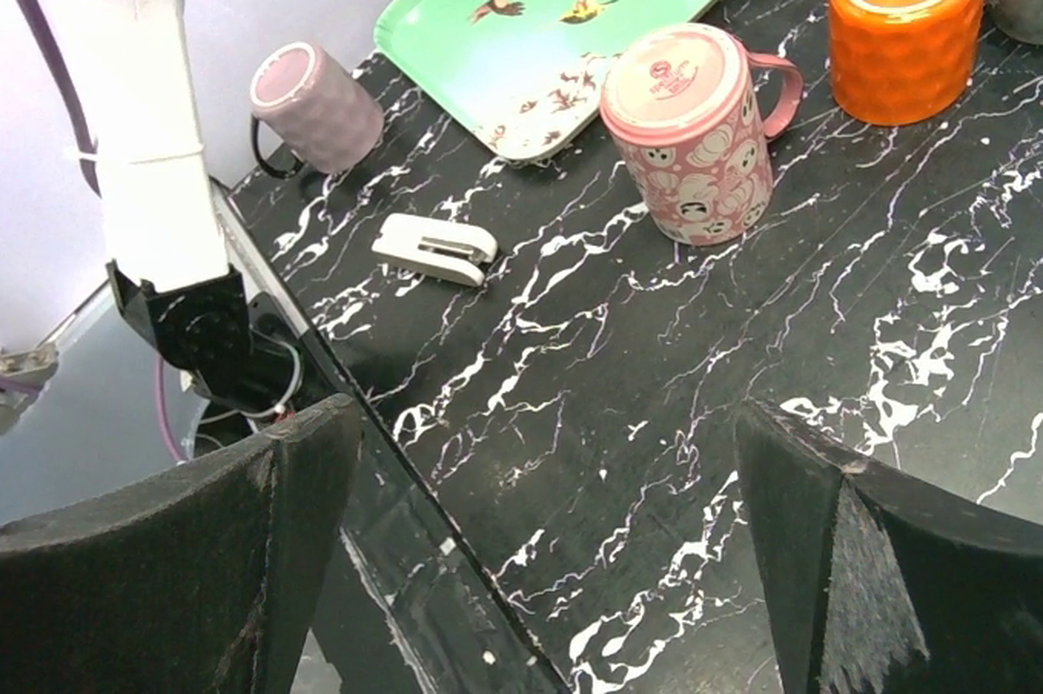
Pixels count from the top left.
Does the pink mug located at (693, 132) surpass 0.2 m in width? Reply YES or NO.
NO
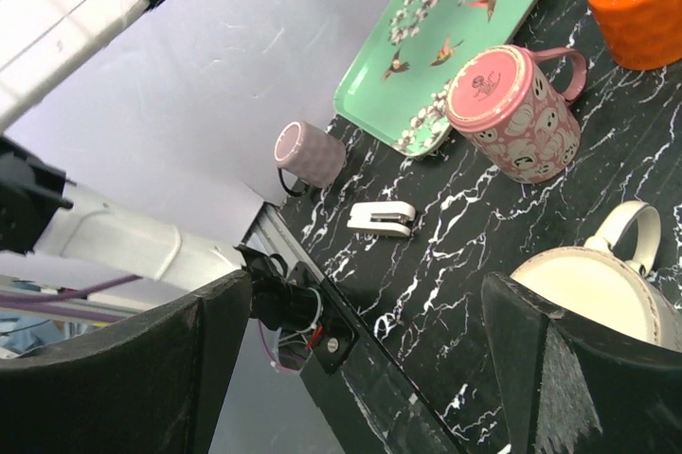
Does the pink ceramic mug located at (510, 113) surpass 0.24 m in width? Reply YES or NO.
NO
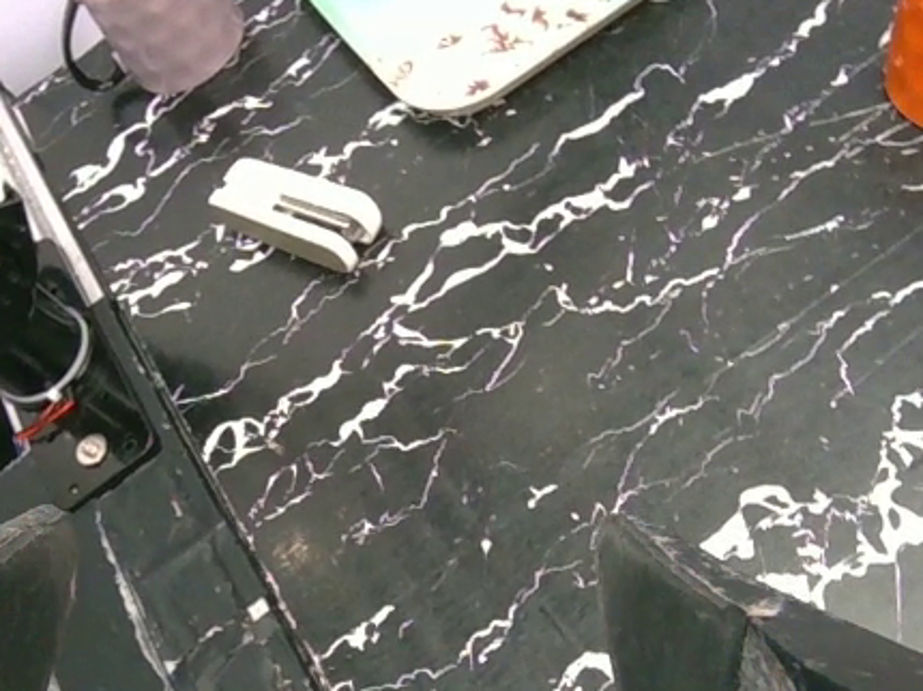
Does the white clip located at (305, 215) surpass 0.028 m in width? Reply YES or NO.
YES
